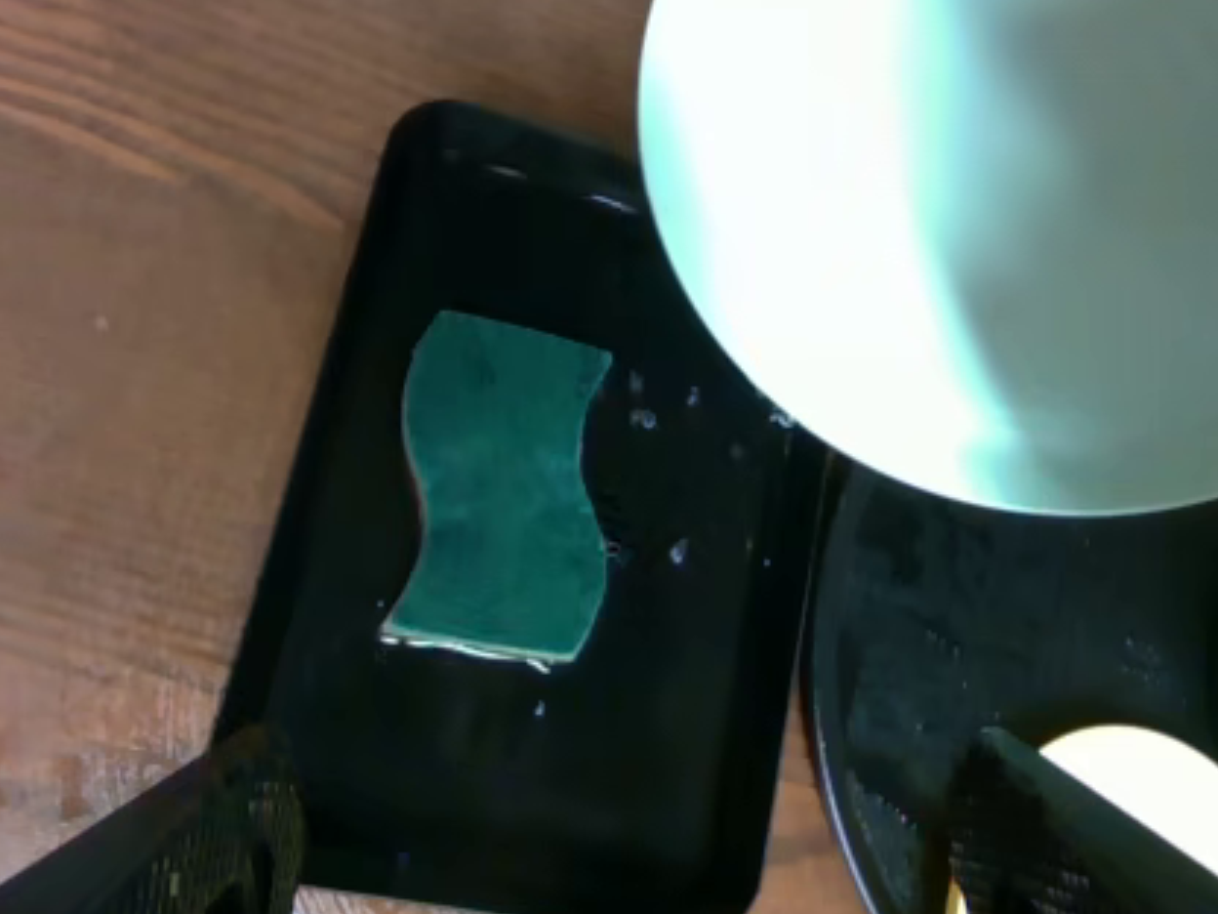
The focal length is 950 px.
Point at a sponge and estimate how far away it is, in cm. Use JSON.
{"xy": [510, 487], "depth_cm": 34.4}
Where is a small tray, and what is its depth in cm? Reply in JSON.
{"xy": [346, 707], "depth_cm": 33.5}
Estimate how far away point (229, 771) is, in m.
0.082
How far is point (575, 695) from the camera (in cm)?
35.7
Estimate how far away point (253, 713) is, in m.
0.325
